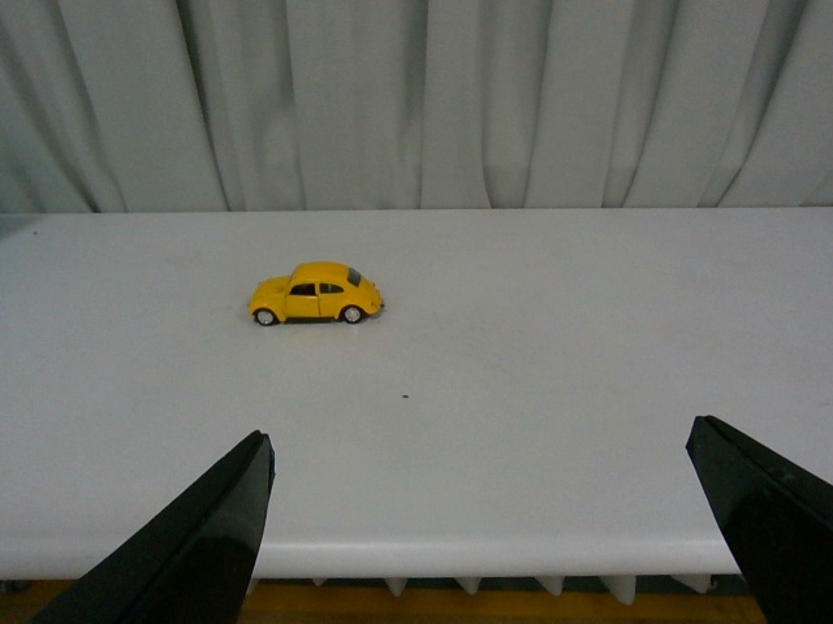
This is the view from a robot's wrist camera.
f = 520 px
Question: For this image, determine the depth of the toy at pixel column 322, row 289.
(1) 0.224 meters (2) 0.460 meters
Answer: 2

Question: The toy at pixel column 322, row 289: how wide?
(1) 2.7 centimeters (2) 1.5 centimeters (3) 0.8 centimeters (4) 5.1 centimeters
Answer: 4

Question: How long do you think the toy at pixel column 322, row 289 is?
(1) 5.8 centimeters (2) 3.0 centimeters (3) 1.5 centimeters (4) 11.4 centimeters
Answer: 4

